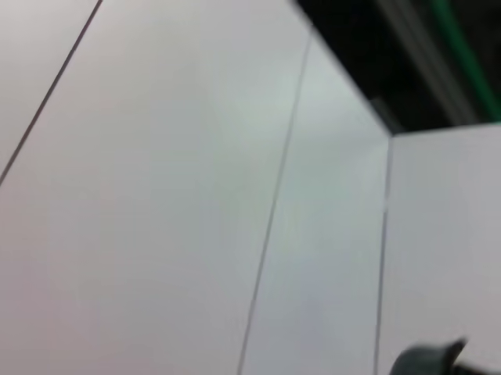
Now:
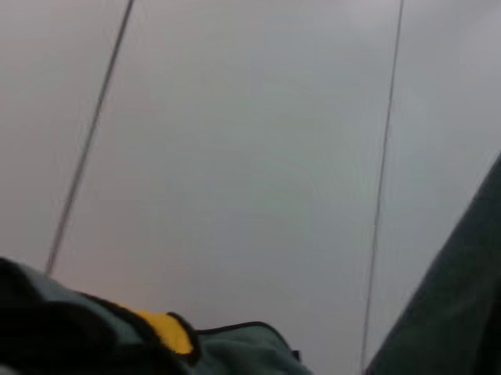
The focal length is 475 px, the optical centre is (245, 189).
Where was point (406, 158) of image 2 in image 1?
[279, 279]
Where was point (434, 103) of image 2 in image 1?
[306, 229]
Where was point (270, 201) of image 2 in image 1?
[143, 319]
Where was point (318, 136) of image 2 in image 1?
[199, 255]
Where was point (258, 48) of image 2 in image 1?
[149, 171]
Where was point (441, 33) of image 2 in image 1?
[315, 168]
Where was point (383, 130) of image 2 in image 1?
[259, 251]
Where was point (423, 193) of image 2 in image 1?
[292, 312]
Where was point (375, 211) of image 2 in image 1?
[246, 329]
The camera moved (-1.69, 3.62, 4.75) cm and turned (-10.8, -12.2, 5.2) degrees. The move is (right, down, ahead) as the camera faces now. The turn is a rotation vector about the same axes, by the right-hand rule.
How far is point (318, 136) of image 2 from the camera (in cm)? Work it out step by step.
Same point in image 1: (199, 255)
Lens distortion: small
With the camera's turn undone = (199, 255) rotated by (10.8, 12.2, -5.2) degrees = (303, 164)
Parallax in y = 164 - 136 = 28 px
Pixels from centre = 164 - 189 = -25 px
Depth = (focal length * move down - pixels from centre * move ahead) / parallax = (475 * 3.62 - (-25) * 4.75) / 28 = (1719.5 - (-118.75)) / 28 = 1838.25 / 28 = 65.7 cm
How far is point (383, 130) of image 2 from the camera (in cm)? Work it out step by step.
Same point in image 1: (259, 251)
Lens distortion: small
With the camera's turn undone = (259, 251) rotated by (10.8, 12.2, -5.2) degrees = (364, 155)
Parallax in y = 155 - 130 = 25 px
Pixels from centre = 155 - 189 = -34 px
Depth = (focal length * move down - pixels from centre * move ahead) / parallax = (475 * 3.62 - (-34) * 4.75) / 25 = (1719.5 - (-161.5)) / 25 = 1881 / 25 = 75.2 cm
